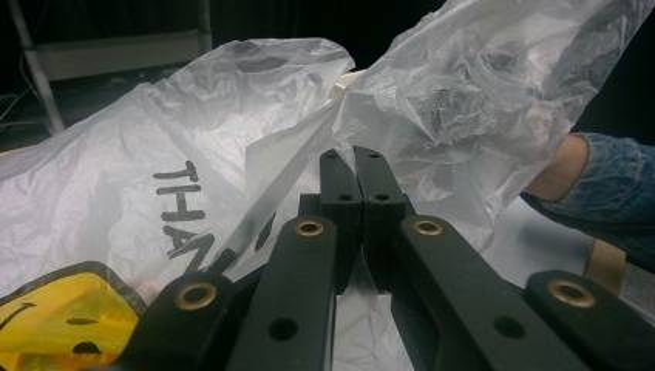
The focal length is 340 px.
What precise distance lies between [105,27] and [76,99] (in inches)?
16.41

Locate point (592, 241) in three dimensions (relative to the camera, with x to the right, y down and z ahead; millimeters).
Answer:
(316, 67, 397)

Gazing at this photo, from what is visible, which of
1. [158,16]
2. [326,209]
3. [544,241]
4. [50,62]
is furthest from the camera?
[158,16]

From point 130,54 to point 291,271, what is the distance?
6.416ft

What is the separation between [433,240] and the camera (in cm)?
7.2

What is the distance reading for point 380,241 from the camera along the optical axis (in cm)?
8.7

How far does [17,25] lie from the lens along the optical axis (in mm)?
1272

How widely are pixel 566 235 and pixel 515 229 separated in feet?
0.213

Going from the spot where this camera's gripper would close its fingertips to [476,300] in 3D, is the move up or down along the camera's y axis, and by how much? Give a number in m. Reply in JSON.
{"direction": "down", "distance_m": 0.024}

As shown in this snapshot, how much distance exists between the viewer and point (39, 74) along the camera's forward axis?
1.349 metres

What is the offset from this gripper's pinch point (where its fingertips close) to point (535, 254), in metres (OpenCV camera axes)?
(0.223, 0.080, 0.257)

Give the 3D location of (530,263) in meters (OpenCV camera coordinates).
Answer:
(0.215, 0.082, 0.353)

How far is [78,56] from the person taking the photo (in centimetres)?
148.8

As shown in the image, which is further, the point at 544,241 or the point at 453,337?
the point at 544,241

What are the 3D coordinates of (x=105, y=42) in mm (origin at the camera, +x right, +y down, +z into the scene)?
(-1027, -664, 1539)

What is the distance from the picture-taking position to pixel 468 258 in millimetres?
66

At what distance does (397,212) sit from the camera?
0.279 feet

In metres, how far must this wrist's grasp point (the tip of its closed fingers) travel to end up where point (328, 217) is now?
0.025

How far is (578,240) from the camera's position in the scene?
0.395 m

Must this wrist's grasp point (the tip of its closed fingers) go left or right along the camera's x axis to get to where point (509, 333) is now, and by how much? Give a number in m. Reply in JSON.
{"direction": "right", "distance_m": 0.024}

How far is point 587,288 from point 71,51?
75.86 inches

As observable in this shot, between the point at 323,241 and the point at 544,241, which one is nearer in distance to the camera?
the point at 323,241

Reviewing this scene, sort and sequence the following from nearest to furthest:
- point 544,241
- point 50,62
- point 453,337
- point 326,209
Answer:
point 453,337 → point 326,209 → point 544,241 → point 50,62

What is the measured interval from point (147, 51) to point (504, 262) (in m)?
1.879

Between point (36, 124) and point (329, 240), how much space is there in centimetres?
201.7

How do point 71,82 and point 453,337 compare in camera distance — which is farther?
point 71,82

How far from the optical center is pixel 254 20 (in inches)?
86.56
